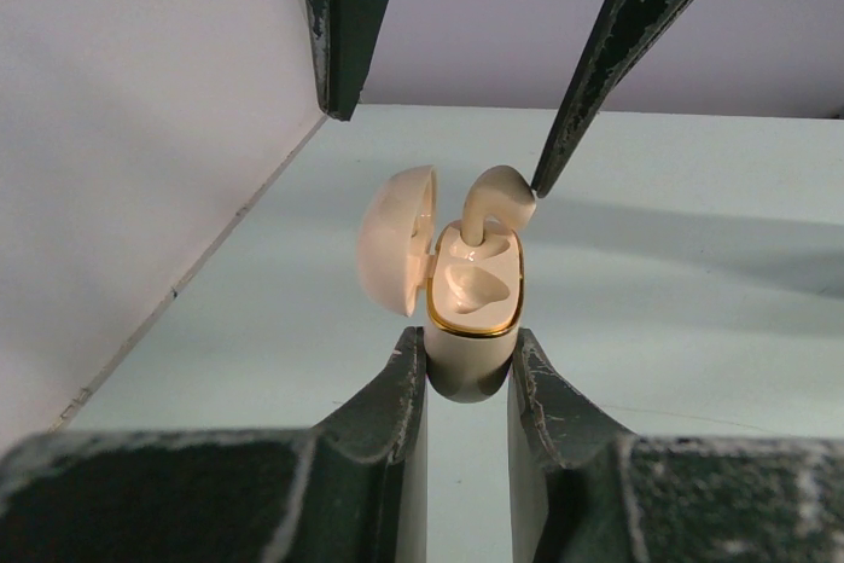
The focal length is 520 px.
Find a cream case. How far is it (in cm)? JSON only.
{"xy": [470, 277], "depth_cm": 12.5}
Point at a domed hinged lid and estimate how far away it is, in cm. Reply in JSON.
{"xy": [395, 234], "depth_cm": 11.1}
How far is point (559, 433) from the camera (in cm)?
7.9
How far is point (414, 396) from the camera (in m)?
0.098
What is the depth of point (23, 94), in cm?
42.2
